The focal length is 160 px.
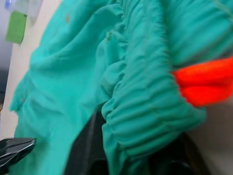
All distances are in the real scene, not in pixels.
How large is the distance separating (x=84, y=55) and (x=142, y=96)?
3.22 inches

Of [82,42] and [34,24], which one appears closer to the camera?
[82,42]

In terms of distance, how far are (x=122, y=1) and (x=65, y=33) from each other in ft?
0.205

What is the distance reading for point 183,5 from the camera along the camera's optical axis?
6.0 cm

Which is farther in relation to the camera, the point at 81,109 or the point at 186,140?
the point at 81,109

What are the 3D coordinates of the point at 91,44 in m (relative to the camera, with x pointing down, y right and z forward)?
(-0.031, -0.019, 0.120)

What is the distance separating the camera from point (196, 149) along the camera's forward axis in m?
0.060

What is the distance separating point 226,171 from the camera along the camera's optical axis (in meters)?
0.061

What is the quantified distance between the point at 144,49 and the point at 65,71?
100 mm

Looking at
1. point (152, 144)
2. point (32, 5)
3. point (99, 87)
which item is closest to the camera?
point (152, 144)

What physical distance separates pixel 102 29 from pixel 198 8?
0.215ft

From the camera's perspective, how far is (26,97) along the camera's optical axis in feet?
0.761

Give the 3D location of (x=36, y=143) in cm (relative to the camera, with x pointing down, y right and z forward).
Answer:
(6.0, -8.7, 17.7)

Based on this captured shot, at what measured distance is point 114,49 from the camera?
0.089m

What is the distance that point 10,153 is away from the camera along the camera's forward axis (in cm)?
18.0

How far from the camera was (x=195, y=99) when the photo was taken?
5.4 centimetres

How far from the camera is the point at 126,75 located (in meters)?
0.065
